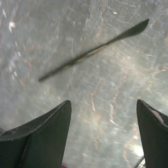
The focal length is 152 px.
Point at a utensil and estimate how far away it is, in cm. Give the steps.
Location: (94, 52)
Endpoints: (39, 81), (148, 23)
Span in the image = sqrt((148 - 39)^2 + (81 - 23)^2) = 123 px
True span: about 20.9 cm
Distance from the camera = focal length * true span / span in the image = 152 * 20.9 / 123 = 25.8 cm
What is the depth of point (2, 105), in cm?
23.4
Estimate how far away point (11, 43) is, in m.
0.22
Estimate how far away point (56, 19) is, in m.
0.23
